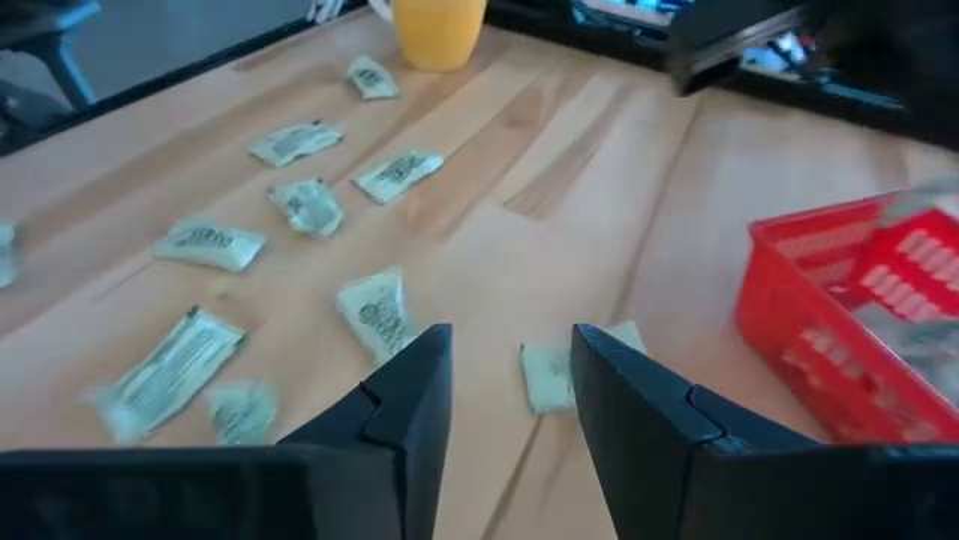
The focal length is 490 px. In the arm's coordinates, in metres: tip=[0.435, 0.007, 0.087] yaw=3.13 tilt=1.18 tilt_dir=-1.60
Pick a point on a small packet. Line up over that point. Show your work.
Small packet: pixel (155, 390)
Going straight down, the gripper lands at: (492, 516)
Gap right in the picture ≈ -0.135 m
Gap up in the picture ≈ 0.039 m
Picture right, in the arm's axes = (cos(yaw), sin(yaw)) = (cos(3.13), sin(3.13)) = (-1.000, 0.012)
Picture up, in the arm's axes = (-sin(yaw), cos(yaw)) = (-0.012, -1.000)
Move = gap right * picture right + gap up * picture up = -0.135 * (-1.000, 0.012) + 0.039 * (-0.012, -1.000) = (0.135, -0.041) m
Target = tip + move = (0.435, 0.007) + (0.135, -0.041) = (0.570, -0.034) m
Distance to move = sqrt(0.135^2 + (-0.041)^2) = 0.141 m
Lined up before the move (within 0.02 m)? 0.141 >= 0.02, so no
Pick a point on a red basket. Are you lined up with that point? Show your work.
Red basket: pixel (866, 396)
Going straight down, the gripper lands at: (492, 516)
Gap right in the picture ≈ 0.142 m
Gap up in the picture ≈ 0.036 m
Picture right, in the arm's axes = (cos(yaw), sin(yaw)) = (cos(3.13), sin(3.13)) = (-1.000, 0.012)
Picture up, in the arm's axes = (-sin(yaw), cos(yaw)) = (-0.012, -1.000)
Move = gap right * picture right + gap up * picture up = 0.142 * (-1.000, 0.012) + 0.036 * (-0.012, -1.000) = (-0.142, -0.034) m
Target = tip + move = (0.435, 0.007) + (-0.142, -0.034) = (0.293, -0.027) m
Distance to move = sqrt((-0.142)^2 + (-0.034)^2) = 0.146 m
Lined up (within 0.02 m)? 0.146 >= 0.02, so no
